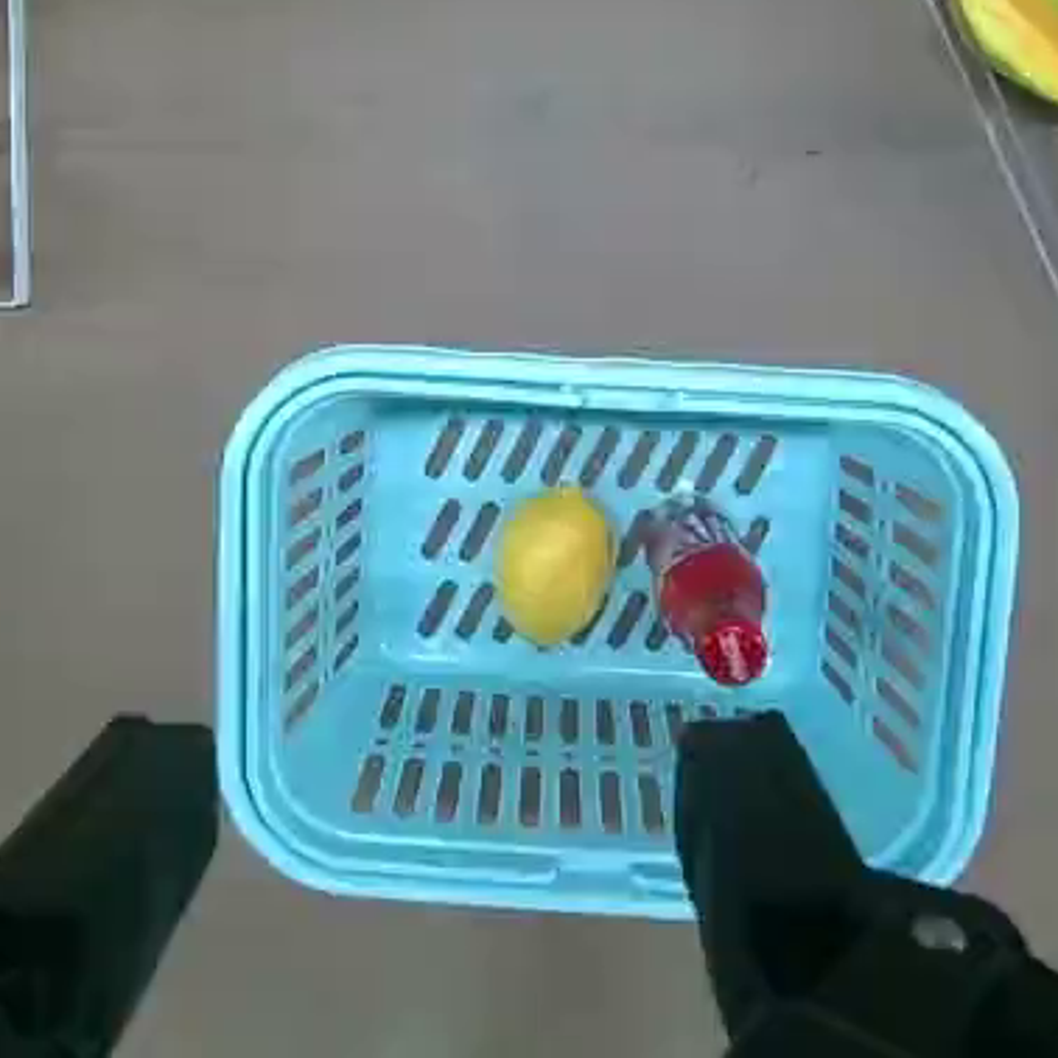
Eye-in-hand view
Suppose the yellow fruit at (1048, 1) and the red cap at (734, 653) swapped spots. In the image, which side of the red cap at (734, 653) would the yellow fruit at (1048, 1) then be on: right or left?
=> left
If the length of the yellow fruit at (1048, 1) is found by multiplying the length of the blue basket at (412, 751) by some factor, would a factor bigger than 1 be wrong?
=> yes
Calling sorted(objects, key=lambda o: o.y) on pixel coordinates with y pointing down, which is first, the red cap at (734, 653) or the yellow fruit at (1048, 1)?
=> the yellow fruit
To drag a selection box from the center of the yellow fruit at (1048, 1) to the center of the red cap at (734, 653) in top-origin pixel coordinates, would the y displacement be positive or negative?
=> positive
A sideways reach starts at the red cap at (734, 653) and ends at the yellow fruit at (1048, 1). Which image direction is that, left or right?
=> right
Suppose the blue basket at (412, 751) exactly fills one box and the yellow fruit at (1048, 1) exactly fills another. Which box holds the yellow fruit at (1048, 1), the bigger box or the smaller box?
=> the smaller box
